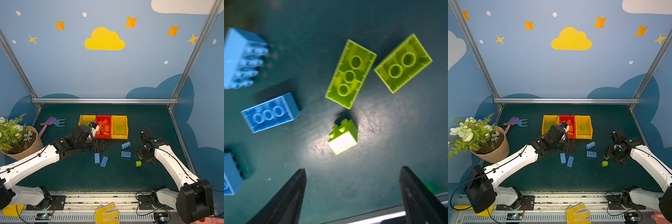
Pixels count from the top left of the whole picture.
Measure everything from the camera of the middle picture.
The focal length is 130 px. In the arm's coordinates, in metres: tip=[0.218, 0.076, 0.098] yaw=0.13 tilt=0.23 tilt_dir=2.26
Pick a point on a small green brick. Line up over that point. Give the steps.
Small green brick: at (343, 136)
Spot straight below the gripper: (352, 134)
Error right in the picture ≈ -0.011 m
Error up in the picture ≈ -0.003 m
Picture right, in the arm's axes = (cos(yaw), sin(yaw)) = (cos(0.13), sin(0.13)) = (0.992, 0.130)
Picture up, in the arm's axes = (-sin(yaw), cos(yaw)) = (-0.130, 0.992)
Move = error right × picture right + error up × picture up = -0.011 × (0.992, 0.130) + (-0.003) × (-0.130, 0.992) = (-0.011, -0.004) m
Target = tip + move = (0.218, 0.076) + (-0.011, -0.004) = (0.207, 0.072) m
Distance to move = √((-0.011)² + (-0.004)²) = 0.012 m
Lined up before the move (within 0.02 m)? 0.012 < 0.02, so yes
